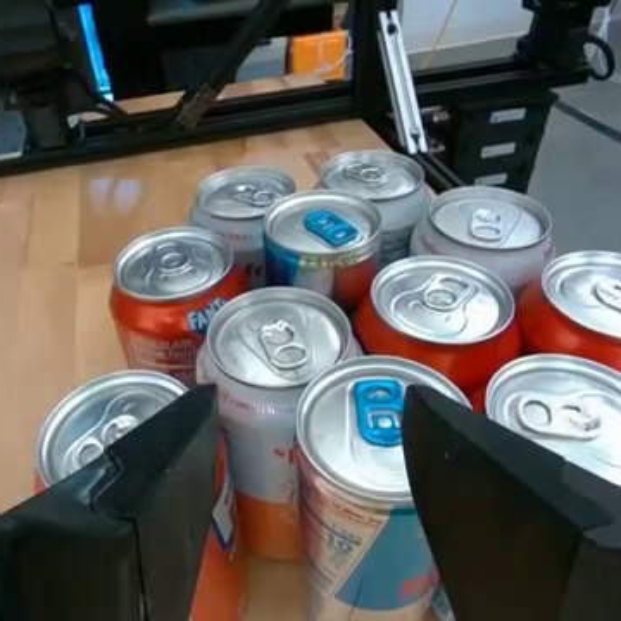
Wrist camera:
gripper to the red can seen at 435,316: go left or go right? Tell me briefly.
Right, I think.
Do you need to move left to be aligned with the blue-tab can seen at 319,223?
no
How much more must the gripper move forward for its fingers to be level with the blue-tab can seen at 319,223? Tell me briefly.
Something like 6 inches.
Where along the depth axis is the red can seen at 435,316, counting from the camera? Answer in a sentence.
That's 9 inches.
